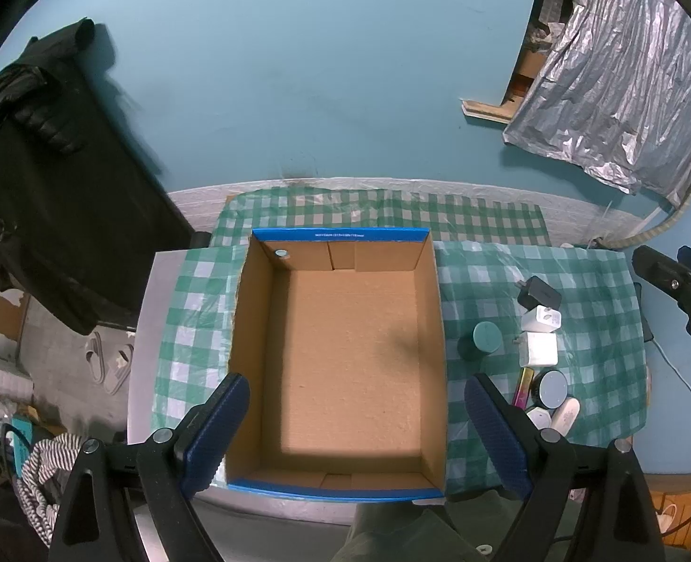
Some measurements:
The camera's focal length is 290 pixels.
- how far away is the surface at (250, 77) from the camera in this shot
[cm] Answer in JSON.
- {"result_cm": 54.0}
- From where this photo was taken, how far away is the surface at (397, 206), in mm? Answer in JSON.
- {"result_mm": 862}
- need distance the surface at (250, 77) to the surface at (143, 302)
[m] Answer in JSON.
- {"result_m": 0.551}
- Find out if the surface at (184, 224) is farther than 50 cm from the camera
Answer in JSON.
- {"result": true}
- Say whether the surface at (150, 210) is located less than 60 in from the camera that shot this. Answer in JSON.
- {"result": true}
